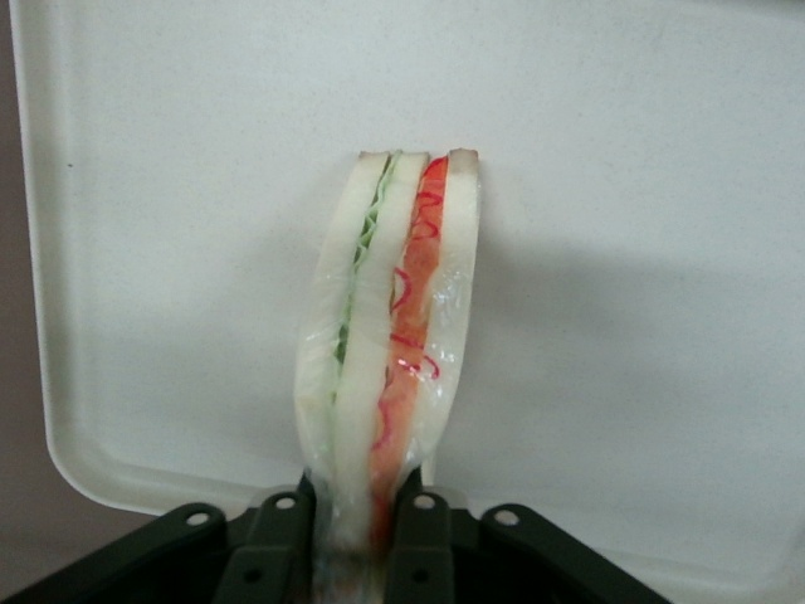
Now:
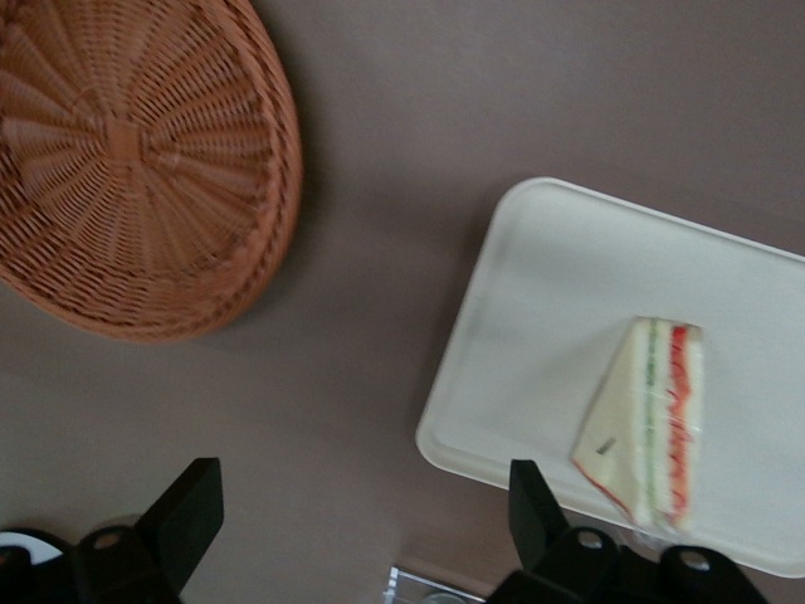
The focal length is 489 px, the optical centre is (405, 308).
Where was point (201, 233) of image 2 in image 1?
out of view
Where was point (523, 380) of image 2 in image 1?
[203, 322]
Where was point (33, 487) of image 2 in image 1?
out of view
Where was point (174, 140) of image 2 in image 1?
out of view
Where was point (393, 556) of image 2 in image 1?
out of view
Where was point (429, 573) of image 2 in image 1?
out of view
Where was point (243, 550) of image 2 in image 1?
out of view
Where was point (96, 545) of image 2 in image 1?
on the gripper
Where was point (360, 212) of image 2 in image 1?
out of view
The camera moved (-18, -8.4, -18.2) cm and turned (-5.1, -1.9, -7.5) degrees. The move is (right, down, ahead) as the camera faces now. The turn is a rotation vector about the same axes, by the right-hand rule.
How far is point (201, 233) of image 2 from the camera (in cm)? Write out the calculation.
Match in image 1: out of view, so can't triangulate
Depth ≈ 38.2 cm
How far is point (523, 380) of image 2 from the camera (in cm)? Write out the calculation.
Match in image 1: (203, 322)
Lens distortion: small
Corrected for the turn = (203, 322) rotated by (5.1, 1.9, 7.5) degrees = (224, 253)
Disparity in x = 224 - 523 = -299 px
Pixels from centre = 224 - 405 = -181 px
Depth = (focal length * move right - pixels from centre * move ahead) / disparity = (489 * (-18) - (-181) * (-18.2)) / (-299) = (-8802 - 3294.2) / (-299) = -12096.2 / (-299) = 40.5 cm
